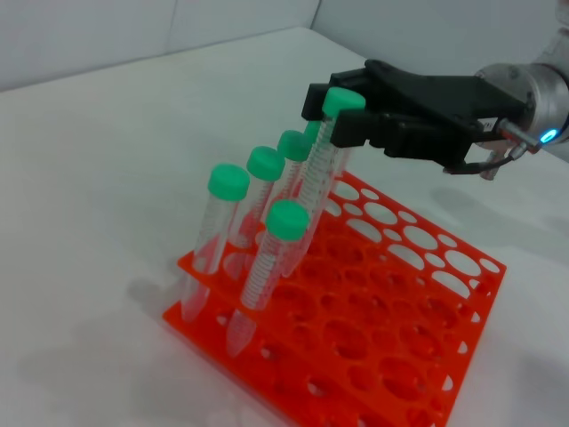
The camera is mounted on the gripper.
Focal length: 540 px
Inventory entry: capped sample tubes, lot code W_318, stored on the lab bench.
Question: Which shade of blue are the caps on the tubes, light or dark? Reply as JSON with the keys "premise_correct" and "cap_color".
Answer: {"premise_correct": false, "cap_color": "green"}

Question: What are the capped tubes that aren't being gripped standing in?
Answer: A red rack with round holes

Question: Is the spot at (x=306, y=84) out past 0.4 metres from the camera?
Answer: Yes.

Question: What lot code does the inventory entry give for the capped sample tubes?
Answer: The lot code for the capped sample tubes is W_318.

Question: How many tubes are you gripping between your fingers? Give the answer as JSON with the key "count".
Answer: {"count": 1}

